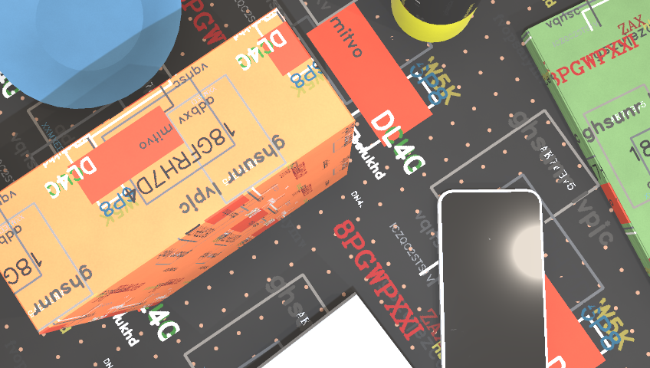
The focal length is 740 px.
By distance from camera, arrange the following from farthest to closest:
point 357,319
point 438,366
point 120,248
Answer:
point 438,366 → point 357,319 → point 120,248

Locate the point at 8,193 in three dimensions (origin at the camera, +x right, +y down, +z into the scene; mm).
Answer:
(-135, 4, 315)

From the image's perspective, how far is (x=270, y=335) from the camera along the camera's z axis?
20.10 inches

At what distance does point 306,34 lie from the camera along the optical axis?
1.746 ft

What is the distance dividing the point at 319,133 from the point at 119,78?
0.828ft

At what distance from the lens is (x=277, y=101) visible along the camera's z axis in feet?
1.043

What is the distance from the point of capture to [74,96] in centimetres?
51.2

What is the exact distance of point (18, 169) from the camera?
0.525m

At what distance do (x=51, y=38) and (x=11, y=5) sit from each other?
35mm

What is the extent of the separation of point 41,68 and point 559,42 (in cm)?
36.5

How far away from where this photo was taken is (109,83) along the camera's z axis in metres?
0.517

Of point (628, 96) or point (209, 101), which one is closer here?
point (209, 101)

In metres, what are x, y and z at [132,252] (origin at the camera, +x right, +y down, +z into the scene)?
(-0.081, 0.029, 0.312)

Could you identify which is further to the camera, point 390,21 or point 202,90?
point 390,21

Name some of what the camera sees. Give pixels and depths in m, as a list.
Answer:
- box [174, 181]: 0.315 m

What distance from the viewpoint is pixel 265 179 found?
0.315 meters

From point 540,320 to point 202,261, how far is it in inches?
9.14

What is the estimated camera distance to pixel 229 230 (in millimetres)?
391
